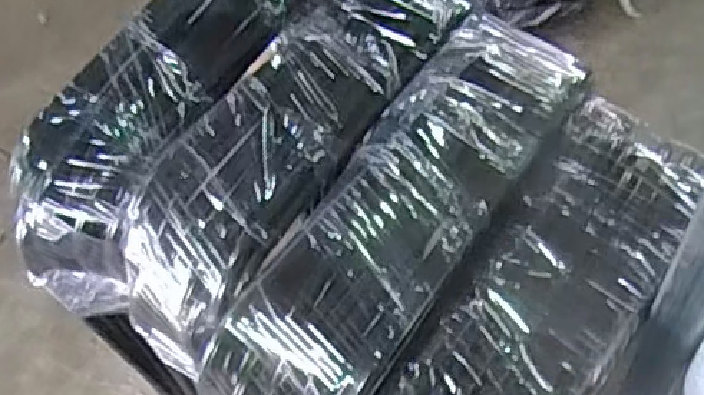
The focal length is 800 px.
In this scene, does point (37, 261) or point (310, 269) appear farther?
point (37, 261)

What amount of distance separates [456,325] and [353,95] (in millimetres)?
195

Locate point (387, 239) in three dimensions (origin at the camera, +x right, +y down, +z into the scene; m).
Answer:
(0.022, 0.026, 0.489)

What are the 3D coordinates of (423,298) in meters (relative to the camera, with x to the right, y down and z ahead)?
(0.042, 0.059, 0.466)

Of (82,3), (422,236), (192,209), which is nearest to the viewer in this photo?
(422,236)

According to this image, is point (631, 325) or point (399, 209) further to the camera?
point (399, 209)

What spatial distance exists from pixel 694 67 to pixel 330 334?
4.897 feet

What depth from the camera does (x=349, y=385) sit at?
1.480 ft

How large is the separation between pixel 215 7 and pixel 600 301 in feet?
1.198

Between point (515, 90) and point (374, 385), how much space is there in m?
0.225

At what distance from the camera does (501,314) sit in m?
0.458

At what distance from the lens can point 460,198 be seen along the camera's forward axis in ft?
1.640

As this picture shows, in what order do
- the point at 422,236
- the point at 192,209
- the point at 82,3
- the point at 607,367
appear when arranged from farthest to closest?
the point at 82,3, the point at 192,209, the point at 422,236, the point at 607,367

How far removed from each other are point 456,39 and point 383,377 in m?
0.263

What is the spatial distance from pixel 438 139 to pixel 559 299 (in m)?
0.134

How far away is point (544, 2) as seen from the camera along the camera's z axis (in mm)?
1606

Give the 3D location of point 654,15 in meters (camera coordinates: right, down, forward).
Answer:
(0.645, -0.388, 1.718)

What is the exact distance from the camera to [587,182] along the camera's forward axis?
50.6 centimetres

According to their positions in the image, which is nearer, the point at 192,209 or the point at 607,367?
the point at 607,367

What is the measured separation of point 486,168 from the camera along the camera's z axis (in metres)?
0.512

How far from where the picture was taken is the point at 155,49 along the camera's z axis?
0.611 m

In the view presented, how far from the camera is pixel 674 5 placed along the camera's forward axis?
1.711m

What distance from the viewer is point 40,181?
56.4 centimetres
